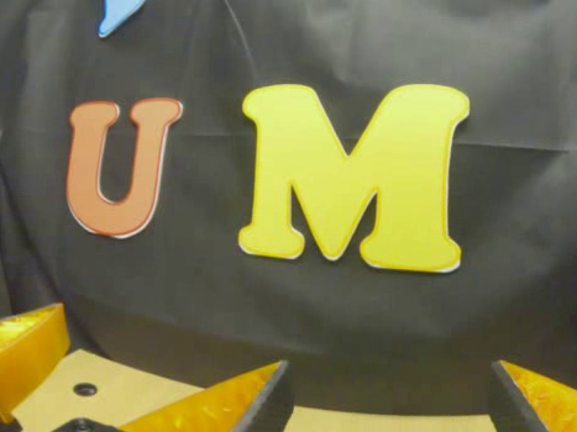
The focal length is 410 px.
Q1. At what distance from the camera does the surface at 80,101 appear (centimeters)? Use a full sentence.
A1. From the lens, the surface at 80,101 is about 74.8 cm away.

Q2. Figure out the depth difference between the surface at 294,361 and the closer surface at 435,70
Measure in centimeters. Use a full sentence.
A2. Taking the surface at 435,70 as the reference, the surface at 294,361 is farther away by 11.2 cm.

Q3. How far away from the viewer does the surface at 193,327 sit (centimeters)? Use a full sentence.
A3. From the viewpoint of this photo, the surface at 193,327 is 68.8 cm away.

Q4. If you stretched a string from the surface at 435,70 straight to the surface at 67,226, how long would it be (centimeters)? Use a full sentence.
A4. A straight line from the surface at 435,70 to the surface at 67,226 would be 79.6 cm long.

